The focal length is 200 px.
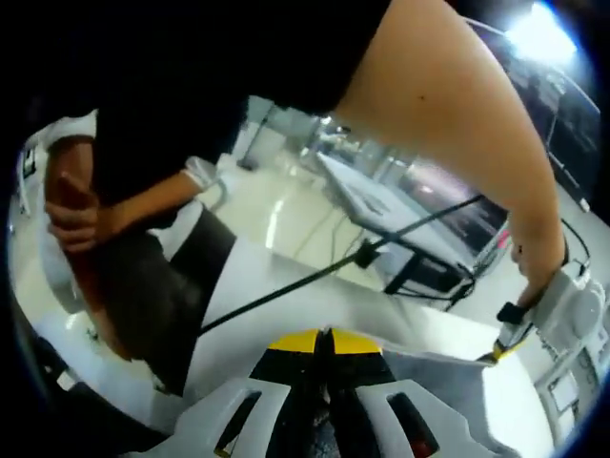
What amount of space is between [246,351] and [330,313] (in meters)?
0.115

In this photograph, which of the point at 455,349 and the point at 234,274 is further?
the point at 455,349

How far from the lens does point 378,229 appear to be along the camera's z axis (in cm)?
19.6

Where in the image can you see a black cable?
(303, 281)

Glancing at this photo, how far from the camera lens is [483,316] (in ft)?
5.612

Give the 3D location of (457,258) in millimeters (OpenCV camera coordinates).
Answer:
(233, 32, 279)

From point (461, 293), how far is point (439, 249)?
2.572 meters

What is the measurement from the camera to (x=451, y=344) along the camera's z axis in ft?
0.967

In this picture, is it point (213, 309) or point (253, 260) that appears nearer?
point (213, 309)

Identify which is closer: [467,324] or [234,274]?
[234,274]

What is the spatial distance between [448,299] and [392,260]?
1.075 metres

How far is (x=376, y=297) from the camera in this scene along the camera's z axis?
1.023 ft

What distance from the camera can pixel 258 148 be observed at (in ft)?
10.423

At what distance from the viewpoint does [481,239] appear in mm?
263

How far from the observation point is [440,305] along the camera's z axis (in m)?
2.277

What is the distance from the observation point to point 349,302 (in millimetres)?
262

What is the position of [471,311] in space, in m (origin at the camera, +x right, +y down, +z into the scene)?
(1.938, 0.922, 1.895)

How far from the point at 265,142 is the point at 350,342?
3640 millimetres
